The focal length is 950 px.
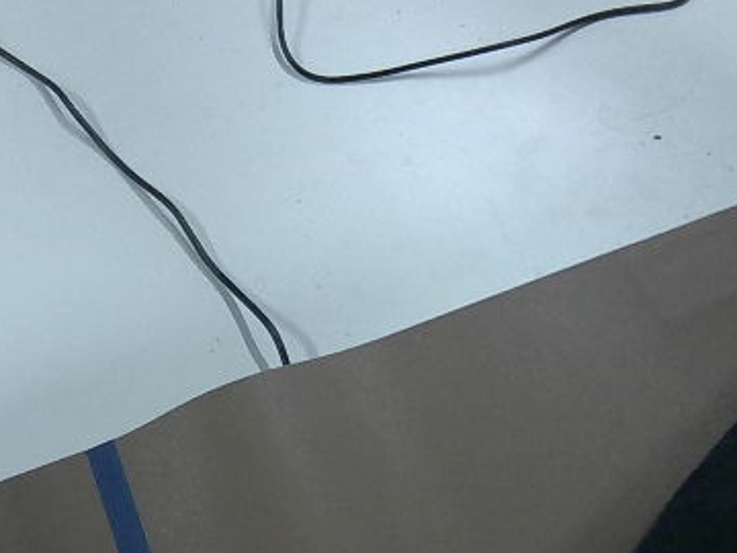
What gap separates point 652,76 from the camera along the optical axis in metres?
0.532

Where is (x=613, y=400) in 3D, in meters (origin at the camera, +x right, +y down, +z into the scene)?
(0.084, 0.043, 0.333)

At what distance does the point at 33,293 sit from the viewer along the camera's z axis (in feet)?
1.498

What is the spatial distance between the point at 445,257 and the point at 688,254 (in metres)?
0.140

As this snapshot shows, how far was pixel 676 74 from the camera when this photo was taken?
0.533m

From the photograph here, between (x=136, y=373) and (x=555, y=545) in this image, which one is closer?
(x=555, y=545)

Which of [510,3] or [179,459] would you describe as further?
[510,3]

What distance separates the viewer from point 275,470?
0.315 meters

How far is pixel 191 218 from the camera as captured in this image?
0.481 meters

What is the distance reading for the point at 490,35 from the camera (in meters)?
0.543

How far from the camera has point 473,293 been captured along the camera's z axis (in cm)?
46.6

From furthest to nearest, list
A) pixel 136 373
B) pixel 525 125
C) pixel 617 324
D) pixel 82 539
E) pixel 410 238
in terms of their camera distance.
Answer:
pixel 525 125
pixel 410 238
pixel 136 373
pixel 617 324
pixel 82 539

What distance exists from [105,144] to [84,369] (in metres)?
0.128

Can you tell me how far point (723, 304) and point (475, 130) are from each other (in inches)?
7.69

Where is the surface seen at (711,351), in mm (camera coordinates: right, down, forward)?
(120, 27, 344)

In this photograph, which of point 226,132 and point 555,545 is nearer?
point 555,545

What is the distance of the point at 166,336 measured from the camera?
44.8cm

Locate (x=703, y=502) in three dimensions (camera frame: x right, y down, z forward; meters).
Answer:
(0.106, 0.072, 0.306)

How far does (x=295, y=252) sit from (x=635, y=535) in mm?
224

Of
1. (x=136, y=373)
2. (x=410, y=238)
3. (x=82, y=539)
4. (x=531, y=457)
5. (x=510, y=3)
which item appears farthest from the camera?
(x=510, y=3)

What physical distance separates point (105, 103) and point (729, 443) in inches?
14.03

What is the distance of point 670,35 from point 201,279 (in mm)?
291

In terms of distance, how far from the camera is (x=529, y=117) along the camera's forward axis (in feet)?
1.698
